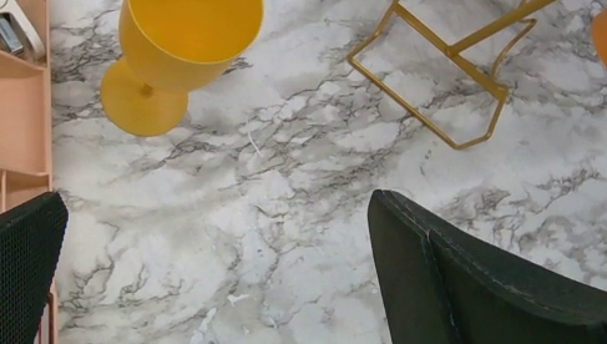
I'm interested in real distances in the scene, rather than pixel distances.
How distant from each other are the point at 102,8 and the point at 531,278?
445 millimetres

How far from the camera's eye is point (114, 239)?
16.16 inches

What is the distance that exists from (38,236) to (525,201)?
22.35 inches

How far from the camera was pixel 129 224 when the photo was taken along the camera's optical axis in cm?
41.8

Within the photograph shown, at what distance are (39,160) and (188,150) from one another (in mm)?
125

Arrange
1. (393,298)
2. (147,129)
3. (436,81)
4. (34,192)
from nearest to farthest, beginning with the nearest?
1. (393,298)
2. (34,192)
3. (147,129)
4. (436,81)

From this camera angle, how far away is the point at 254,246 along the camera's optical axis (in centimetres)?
46.1

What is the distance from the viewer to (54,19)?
427mm

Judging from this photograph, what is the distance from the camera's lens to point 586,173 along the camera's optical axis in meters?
0.658

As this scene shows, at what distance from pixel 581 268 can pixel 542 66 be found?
23.6 cm

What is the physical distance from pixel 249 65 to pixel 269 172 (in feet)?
0.340

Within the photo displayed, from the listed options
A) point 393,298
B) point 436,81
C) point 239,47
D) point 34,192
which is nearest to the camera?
point 393,298

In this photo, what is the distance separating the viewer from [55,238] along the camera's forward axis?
0.136 metres

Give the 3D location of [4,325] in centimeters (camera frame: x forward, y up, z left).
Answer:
(10.5, -3.1, 6.1)

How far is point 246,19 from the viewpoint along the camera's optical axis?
0.333m

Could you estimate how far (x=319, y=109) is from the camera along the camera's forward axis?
1.712 ft

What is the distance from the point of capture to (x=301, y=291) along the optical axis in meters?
0.470

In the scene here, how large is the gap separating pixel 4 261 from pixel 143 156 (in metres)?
0.339

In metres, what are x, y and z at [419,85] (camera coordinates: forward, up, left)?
(0.583, 0.093, -0.121)

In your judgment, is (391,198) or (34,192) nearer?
(391,198)

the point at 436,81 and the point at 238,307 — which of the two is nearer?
the point at 238,307

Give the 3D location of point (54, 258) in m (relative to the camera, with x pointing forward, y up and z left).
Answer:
(0.135, -0.022, 0.064)
